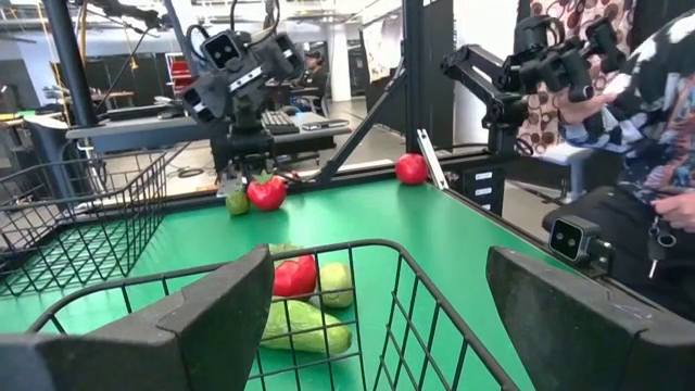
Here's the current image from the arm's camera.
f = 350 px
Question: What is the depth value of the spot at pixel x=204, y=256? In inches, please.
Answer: Roughly 21.3 in.

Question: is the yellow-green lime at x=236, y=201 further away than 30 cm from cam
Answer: Yes.

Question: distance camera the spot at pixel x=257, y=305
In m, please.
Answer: Roughly 0.091 m.

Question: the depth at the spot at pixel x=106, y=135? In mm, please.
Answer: Roughly 1018 mm.

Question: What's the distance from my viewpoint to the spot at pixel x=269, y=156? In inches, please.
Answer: Roughly 28.6 in.

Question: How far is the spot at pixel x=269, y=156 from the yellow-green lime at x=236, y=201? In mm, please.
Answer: Roughly 116 mm.

